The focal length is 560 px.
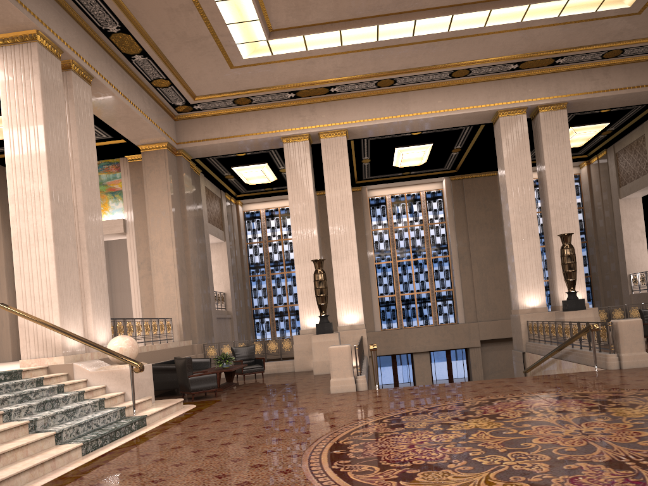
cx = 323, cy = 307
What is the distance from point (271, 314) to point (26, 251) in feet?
45.6

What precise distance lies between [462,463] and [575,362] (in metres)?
7.34

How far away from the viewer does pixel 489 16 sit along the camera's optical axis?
38.5 ft

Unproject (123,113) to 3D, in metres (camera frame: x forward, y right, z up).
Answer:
(12.57, -4.52, 4.36)

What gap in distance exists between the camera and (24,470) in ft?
17.0

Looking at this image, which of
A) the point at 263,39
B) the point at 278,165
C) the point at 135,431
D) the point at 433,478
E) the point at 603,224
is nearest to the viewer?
the point at 433,478

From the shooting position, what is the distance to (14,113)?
9006 mm

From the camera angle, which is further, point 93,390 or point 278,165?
point 278,165

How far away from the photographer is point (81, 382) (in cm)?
865

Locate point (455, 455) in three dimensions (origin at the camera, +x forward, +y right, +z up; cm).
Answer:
(481, 113, -128)

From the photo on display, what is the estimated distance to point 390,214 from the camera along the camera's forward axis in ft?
72.9

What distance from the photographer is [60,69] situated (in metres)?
9.64

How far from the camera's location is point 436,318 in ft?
72.1

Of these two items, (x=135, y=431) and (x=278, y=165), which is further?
(x=278, y=165)

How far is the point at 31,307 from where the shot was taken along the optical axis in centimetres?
892

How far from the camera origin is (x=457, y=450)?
195 inches

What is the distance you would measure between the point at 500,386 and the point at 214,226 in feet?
42.0

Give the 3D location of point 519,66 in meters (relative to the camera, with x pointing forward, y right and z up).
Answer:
(14.12, 4.94, 6.10)

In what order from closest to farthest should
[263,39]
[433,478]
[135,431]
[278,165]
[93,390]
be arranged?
[433,478]
[135,431]
[93,390]
[263,39]
[278,165]

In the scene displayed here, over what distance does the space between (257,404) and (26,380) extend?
341cm

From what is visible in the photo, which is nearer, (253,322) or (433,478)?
(433,478)

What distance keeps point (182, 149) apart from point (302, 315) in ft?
18.5

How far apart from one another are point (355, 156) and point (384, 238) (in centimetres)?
485
